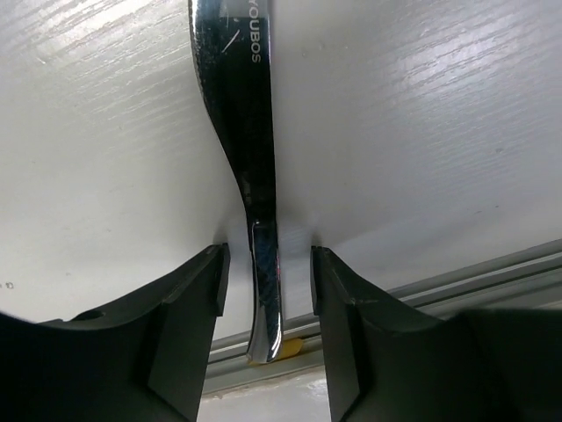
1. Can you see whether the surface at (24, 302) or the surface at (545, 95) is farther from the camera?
surface at (24, 302)
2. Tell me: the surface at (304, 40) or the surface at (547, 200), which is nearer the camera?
surface at (304, 40)
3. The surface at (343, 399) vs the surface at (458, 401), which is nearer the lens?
surface at (458, 401)
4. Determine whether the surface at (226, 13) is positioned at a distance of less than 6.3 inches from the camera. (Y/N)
Y.
